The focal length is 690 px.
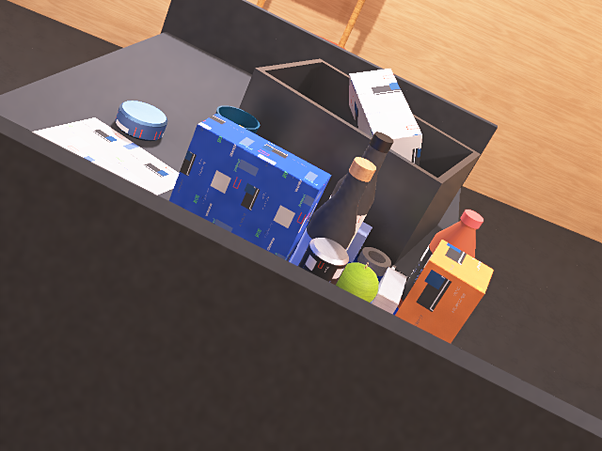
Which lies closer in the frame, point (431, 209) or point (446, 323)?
point (446, 323)

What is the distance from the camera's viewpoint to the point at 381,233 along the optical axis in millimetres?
1164

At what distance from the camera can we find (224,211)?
0.825 m

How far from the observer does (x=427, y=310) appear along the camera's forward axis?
0.821 meters

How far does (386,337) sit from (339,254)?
1.284ft

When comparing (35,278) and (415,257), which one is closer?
(35,278)

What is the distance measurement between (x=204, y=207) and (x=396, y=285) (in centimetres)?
35.8

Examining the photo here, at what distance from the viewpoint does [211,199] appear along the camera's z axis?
2.704 ft

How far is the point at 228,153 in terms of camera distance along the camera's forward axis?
2.607 ft

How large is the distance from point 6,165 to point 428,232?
0.971 meters

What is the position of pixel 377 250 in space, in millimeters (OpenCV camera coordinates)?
(128, 42, 1150)

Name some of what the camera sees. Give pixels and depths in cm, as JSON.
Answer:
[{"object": "box", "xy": [385, 111], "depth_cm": 118.5}, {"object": "can", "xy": [141, 120], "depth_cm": 115.6}, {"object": "block", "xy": [389, 290], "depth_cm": 102.5}]

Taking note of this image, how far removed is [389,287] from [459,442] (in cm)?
56.2

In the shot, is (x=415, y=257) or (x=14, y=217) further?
(x=415, y=257)

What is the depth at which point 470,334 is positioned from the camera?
2313 mm

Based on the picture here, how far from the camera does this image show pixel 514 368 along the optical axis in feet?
7.372

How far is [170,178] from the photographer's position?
1.106m

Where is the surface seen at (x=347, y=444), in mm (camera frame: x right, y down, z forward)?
(34, 159, 499)
